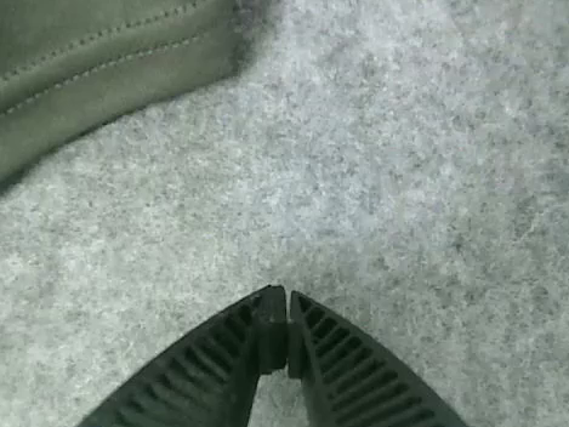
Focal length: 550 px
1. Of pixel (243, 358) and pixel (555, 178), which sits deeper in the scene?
Pixel (555, 178).
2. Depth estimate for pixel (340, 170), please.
13.7 cm.
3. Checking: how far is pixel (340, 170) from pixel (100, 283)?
6.5 cm.
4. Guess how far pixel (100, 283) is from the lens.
13.7 cm.
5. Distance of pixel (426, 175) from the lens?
13.6 cm.
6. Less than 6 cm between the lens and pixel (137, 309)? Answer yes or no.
No.
